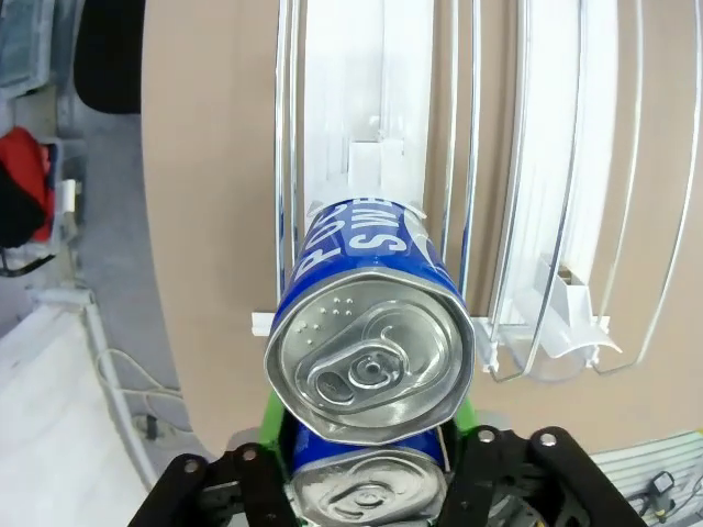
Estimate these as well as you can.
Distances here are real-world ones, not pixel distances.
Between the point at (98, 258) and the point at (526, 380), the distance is 141 cm.
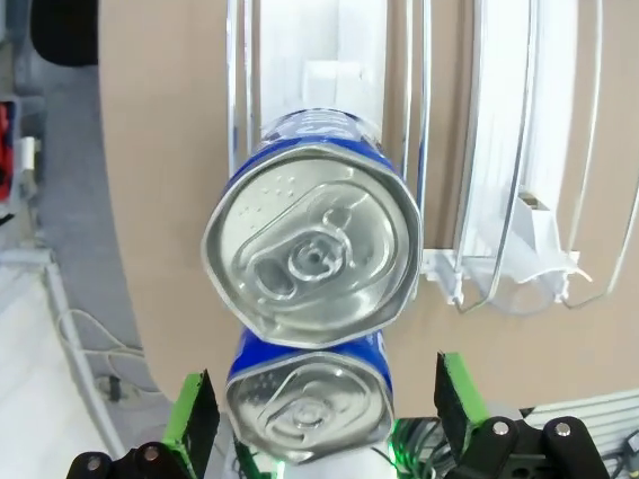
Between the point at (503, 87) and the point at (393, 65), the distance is 6 cm.
